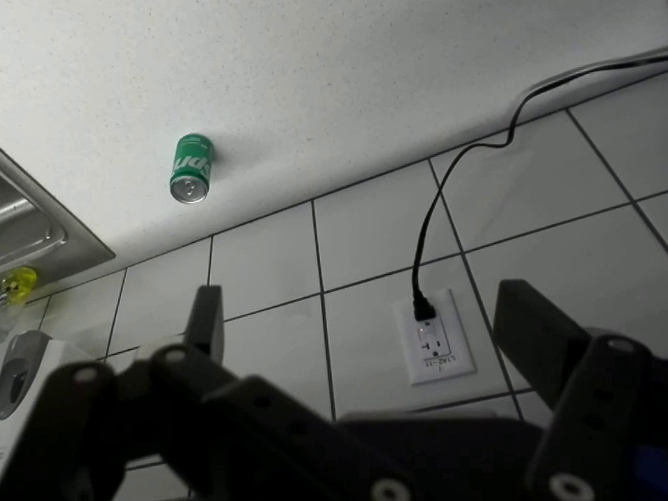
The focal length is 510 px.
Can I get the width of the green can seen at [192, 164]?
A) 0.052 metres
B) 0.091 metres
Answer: A)
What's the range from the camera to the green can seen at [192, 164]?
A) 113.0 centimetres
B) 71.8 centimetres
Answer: B)
